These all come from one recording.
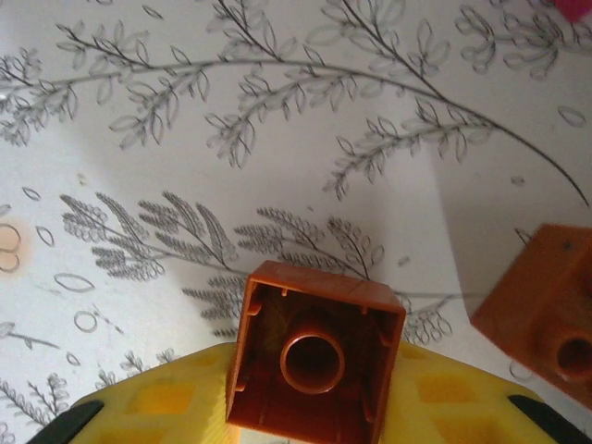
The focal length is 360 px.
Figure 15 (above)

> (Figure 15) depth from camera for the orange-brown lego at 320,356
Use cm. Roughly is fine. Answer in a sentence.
The camera is 8 centimeters from the orange-brown lego at 320,356.
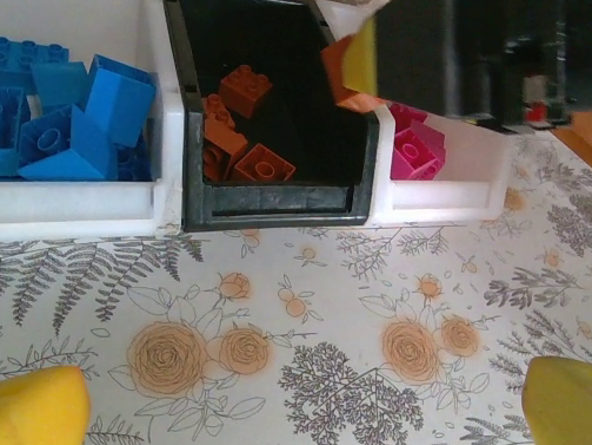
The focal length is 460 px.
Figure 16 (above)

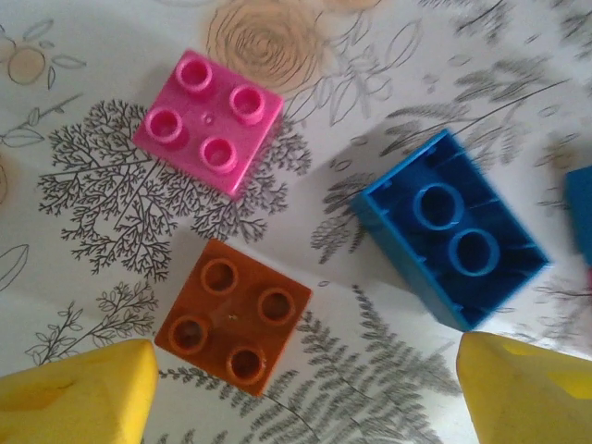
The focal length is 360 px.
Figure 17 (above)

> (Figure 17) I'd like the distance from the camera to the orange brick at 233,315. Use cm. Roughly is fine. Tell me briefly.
Roughly 9 centimeters from the viewpoint.
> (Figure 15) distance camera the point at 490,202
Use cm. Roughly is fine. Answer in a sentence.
That's 9 centimeters.
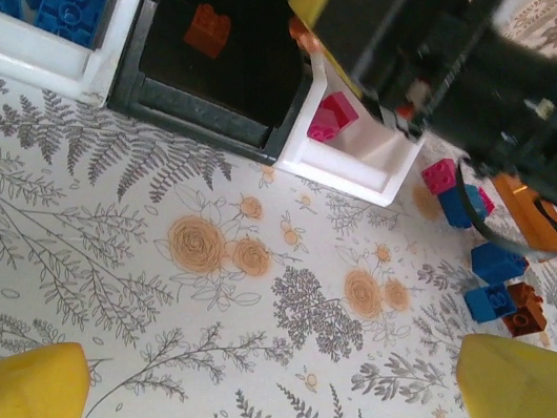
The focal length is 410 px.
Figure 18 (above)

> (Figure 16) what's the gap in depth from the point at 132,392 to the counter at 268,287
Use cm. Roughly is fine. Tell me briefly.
6 centimeters behind.
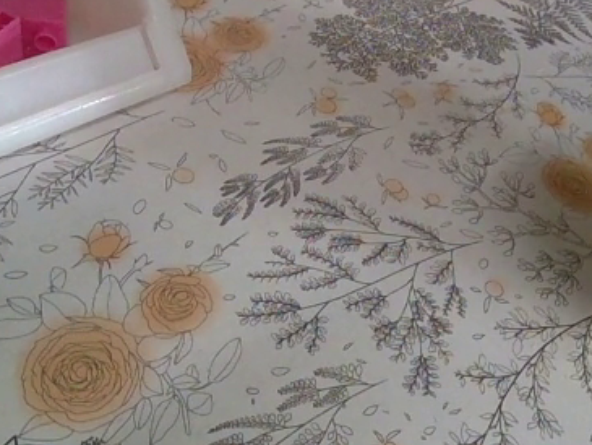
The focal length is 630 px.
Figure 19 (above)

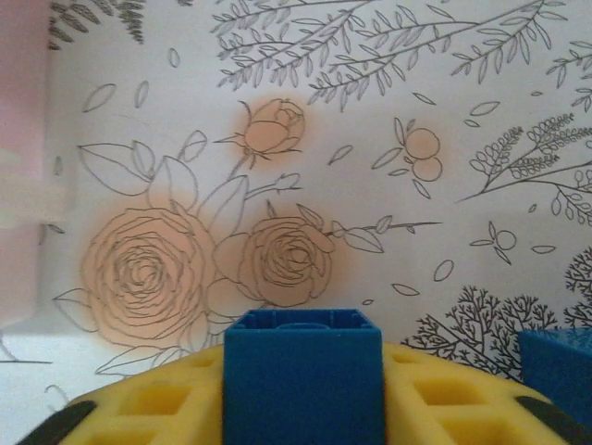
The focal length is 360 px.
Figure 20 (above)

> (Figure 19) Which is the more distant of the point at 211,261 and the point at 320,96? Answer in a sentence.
The farther one is the point at 320,96.
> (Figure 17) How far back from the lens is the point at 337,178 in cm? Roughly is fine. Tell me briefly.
Roughly 12 centimeters from the viewpoint.
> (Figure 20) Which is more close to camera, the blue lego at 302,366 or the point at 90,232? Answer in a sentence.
The blue lego at 302,366 is nearer the lens.
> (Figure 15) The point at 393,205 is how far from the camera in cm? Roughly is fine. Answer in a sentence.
I'd say 9 centimeters.
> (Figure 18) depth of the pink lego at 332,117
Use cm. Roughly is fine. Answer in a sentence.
I'd estimate 36 centimeters.
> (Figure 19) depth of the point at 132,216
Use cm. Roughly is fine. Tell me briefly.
Approximately 27 centimeters.
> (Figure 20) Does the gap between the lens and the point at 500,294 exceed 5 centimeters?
yes
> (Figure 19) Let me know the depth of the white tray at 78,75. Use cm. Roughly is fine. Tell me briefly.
About 26 centimeters.
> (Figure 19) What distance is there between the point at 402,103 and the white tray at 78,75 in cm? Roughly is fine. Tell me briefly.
Looks like 17 centimeters.
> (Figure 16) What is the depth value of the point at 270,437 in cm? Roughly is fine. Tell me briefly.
Looks like 23 centimeters.
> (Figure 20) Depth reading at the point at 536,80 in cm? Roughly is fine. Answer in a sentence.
Its depth is about 11 centimeters.
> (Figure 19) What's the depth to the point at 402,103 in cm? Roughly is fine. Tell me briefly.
Depth: 35 centimeters.
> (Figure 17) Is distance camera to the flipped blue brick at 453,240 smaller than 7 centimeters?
no
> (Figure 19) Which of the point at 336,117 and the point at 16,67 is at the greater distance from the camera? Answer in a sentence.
It would be the point at 336,117.
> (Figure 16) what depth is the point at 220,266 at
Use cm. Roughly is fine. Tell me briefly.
About 28 centimeters.
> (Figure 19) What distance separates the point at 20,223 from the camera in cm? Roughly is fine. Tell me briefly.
Approximately 26 centimeters.
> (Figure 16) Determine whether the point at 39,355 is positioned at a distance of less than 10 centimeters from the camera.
no
